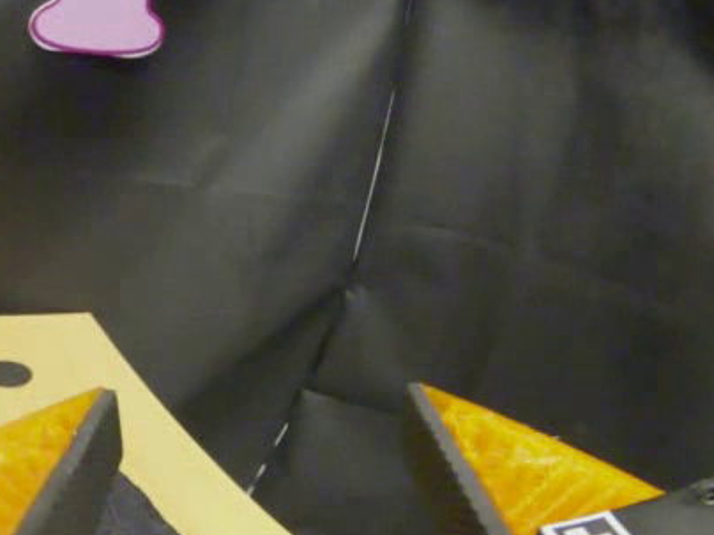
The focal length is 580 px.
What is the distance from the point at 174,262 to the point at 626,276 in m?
0.591

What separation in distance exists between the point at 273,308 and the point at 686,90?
668 millimetres

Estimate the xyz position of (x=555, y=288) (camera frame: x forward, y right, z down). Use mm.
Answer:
(702, 257, 39)

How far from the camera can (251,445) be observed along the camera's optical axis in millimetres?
1013

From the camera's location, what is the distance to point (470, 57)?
712mm

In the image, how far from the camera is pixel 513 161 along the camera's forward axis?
711mm

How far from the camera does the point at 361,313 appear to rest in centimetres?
93.3

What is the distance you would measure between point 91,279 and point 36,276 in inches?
3.04

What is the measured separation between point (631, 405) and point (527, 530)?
0.671 m

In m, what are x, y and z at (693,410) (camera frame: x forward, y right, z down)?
(0.599, 0.422, 0.221)

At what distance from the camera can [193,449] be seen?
48.1 cm

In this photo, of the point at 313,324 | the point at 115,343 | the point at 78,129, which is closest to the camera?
the point at 78,129

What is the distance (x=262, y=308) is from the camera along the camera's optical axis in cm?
85.8

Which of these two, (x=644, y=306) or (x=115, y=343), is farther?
(x=115, y=343)

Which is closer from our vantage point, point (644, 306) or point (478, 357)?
point (644, 306)

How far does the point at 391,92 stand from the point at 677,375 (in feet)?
1.988

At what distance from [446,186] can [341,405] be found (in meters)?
0.477

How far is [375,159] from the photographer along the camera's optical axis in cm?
85.8

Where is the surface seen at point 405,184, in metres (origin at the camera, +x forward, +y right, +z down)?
(0.823, 0.073, -0.136)

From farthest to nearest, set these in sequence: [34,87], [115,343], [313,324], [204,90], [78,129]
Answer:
[313,324] → [115,343] → [204,90] → [78,129] → [34,87]

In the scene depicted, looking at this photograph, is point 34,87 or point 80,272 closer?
point 34,87

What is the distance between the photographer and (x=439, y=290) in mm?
827

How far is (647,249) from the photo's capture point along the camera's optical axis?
0.613 metres
